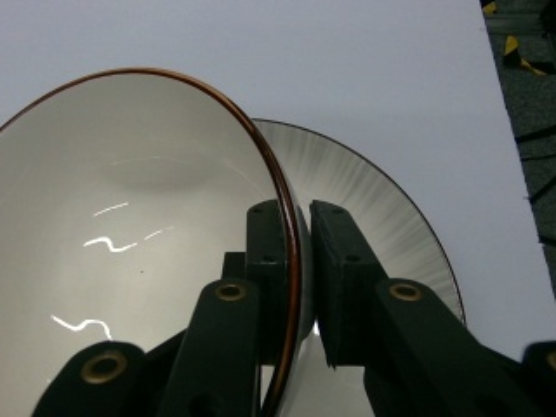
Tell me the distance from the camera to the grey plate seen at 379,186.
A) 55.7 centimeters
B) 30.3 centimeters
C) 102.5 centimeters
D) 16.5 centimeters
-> D) 16.5 centimeters
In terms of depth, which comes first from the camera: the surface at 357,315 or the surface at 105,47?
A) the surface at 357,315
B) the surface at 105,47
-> A) the surface at 357,315
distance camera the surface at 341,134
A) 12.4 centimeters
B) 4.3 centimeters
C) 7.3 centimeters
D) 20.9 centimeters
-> D) 20.9 centimeters
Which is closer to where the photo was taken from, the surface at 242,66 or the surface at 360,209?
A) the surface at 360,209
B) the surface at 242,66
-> A) the surface at 360,209
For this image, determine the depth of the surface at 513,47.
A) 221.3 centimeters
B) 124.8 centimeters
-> B) 124.8 centimeters
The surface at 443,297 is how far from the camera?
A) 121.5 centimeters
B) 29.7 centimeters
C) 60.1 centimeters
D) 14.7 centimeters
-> D) 14.7 centimeters
